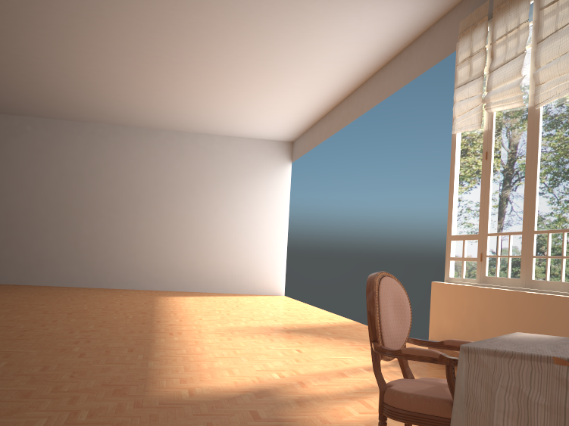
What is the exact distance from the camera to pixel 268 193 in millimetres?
17379

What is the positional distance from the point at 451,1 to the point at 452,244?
9.19ft

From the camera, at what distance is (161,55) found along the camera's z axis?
10.7 metres

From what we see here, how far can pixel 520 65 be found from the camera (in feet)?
19.3

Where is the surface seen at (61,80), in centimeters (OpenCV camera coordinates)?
(-407, -242, 1269)

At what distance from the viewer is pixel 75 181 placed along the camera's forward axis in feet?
54.3

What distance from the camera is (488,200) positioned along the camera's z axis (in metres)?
6.41

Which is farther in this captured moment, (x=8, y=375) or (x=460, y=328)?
(x=460, y=328)

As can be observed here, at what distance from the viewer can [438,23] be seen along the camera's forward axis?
830cm

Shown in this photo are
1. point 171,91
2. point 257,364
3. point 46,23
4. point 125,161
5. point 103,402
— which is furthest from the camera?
point 125,161

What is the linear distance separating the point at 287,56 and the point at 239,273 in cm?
801

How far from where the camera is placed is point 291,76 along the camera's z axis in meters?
11.3

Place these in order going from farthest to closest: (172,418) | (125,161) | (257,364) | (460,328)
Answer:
1. (125,161)
2. (460,328)
3. (257,364)
4. (172,418)

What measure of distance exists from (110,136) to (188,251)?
3.38 meters

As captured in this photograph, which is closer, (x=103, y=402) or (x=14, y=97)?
(x=103, y=402)

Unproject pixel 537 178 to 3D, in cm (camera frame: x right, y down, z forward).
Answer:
(213, -30, 558)

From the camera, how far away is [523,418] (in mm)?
2302

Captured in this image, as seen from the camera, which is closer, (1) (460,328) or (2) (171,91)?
(1) (460,328)

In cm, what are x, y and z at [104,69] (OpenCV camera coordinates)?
(-304, -242, 1174)

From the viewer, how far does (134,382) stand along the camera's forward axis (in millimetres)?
4924

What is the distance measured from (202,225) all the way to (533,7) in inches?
478

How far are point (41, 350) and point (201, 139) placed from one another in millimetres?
11368

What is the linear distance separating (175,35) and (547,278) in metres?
6.42
